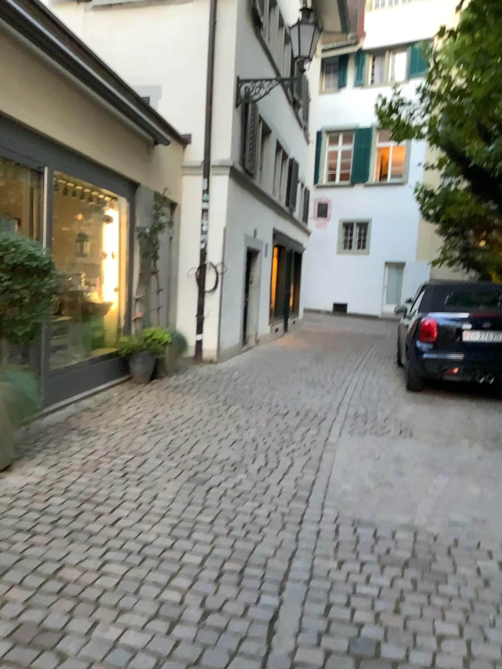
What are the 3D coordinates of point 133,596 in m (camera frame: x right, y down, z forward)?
(-0.46, 1.06, 2.20)

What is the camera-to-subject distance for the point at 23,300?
351 cm

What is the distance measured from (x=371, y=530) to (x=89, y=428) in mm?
2408

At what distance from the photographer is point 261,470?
372cm

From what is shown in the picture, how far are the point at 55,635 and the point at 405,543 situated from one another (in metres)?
1.67

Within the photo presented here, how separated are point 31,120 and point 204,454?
2.85m

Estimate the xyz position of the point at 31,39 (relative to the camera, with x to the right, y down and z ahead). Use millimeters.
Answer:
(-1570, -2069, 4016)

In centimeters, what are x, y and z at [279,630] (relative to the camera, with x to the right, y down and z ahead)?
(11, 112, 207)

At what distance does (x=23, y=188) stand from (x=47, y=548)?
2967 millimetres

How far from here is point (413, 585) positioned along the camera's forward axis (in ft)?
7.87

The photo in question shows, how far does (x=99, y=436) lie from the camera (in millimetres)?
4199

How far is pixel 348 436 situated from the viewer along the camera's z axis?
15.1 feet

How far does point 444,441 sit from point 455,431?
1.19 ft

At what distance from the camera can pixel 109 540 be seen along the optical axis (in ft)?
8.59

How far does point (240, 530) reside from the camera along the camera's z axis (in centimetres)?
284

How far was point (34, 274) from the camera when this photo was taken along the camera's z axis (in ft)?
11.4

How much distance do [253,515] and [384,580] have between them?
0.83 m

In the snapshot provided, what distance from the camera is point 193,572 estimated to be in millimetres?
2410
